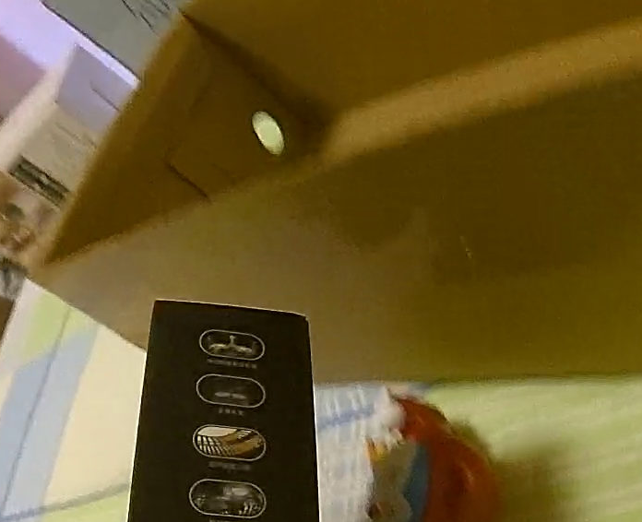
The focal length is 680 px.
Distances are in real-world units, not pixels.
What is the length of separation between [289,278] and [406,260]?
0.047 meters

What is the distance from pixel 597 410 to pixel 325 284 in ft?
0.369

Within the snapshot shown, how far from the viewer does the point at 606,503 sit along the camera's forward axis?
216 millimetres

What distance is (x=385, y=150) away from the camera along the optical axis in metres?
0.166

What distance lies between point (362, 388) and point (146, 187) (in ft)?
0.562

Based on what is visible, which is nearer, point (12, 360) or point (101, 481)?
point (101, 481)

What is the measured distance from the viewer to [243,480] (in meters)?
0.126

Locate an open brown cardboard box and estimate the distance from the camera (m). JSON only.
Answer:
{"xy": [544, 207], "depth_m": 0.164}

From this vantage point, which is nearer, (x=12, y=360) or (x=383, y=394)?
(x=383, y=394)

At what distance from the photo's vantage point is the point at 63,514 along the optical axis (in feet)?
1.447

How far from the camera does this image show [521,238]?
6.98 inches

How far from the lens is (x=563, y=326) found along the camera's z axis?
0.207 metres

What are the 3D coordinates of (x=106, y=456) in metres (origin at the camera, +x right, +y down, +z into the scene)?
(-0.147, 0.133, 0.445)

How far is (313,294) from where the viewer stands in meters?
0.240

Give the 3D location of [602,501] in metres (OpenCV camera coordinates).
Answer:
(0.101, 0.078, 0.217)

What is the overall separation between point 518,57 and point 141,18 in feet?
0.964

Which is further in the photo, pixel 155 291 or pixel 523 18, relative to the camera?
pixel 523 18

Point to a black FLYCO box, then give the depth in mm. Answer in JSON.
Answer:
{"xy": [222, 492], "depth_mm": 123}

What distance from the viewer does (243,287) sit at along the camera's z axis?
25.1 cm
